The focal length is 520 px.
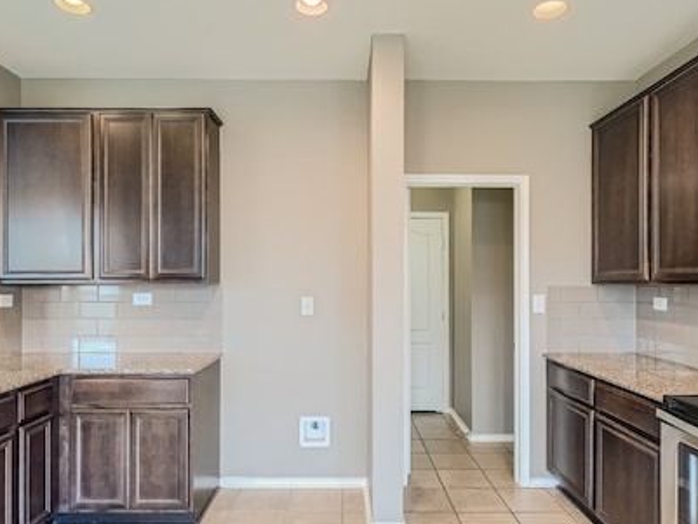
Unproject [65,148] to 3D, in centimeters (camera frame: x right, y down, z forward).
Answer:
(-171, -68, 321)

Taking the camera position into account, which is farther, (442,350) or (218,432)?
(442,350)

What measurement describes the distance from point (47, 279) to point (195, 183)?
107 cm

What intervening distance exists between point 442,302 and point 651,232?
2.85m

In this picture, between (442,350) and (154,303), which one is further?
(442,350)

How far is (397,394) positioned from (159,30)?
2.33 m

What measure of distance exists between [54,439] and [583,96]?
388cm

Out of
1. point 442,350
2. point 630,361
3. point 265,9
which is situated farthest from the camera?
point 442,350

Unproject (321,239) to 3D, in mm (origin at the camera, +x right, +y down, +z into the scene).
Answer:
(-185, -147, 3502)

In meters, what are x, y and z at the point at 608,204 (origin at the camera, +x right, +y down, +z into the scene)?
(1.63, -0.36, 3.26)

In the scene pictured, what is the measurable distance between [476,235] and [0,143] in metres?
3.47

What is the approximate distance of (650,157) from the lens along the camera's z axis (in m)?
2.81

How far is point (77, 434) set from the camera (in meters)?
2.89

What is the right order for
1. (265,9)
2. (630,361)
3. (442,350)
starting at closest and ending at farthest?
(265,9), (630,361), (442,350)

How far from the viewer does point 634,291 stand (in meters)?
3.47

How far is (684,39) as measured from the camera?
115 inches

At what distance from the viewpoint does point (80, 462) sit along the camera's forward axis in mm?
2887

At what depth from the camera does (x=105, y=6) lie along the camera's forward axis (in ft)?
8.58

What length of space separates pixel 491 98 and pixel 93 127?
2.53 m

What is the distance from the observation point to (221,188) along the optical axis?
3511 millimetres

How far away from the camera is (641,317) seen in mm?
3398

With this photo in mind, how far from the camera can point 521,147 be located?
353cm
